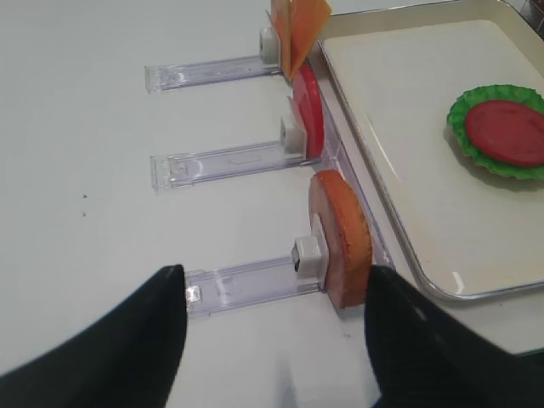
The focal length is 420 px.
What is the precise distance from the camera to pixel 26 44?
52.0 centimetres

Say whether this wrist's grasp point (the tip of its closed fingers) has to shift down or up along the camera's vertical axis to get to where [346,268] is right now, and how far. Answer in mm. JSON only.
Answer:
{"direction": "down", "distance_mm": 22}

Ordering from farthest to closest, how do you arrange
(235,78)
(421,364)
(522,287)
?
(235,78) → (522,287) → (421,364)

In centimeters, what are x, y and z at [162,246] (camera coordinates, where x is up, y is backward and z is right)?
(-5.2, -35.3, -9.3)

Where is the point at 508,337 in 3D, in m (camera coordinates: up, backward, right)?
(-0.111, -0.308, 0.173)

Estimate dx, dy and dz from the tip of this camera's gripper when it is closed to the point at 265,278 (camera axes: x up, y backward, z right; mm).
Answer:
(-47, -215, -7)

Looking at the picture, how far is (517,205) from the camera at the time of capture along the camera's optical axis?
372 mm

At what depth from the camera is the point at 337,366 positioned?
0.297 metres

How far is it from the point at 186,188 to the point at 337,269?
6.96 inches

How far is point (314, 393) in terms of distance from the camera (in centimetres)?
28.8

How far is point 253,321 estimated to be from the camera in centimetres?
31.6

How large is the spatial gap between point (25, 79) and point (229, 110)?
24.2 cm

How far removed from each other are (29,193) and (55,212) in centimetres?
3.7

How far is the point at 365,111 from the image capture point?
442mm

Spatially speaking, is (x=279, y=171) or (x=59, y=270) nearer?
(x=59, y=270)

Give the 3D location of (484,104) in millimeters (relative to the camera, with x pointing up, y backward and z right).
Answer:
(78, -410, 206)

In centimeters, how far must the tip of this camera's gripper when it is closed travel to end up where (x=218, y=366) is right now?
20.8

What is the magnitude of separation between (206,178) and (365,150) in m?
0.157

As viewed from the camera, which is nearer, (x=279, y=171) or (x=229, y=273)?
(x=229, y=273)

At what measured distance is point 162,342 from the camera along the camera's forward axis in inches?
3.87

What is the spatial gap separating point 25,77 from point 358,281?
1.459 ft

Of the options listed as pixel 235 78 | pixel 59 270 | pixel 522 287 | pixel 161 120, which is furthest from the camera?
pixel 235 78

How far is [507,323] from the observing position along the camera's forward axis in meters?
0.313

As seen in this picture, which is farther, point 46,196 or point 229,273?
point 46,196

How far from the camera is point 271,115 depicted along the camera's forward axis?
0.442 metres

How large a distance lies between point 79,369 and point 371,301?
7.2 centimetres

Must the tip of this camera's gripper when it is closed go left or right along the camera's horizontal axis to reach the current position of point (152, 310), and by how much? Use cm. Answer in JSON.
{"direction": "left", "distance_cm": 2.7}
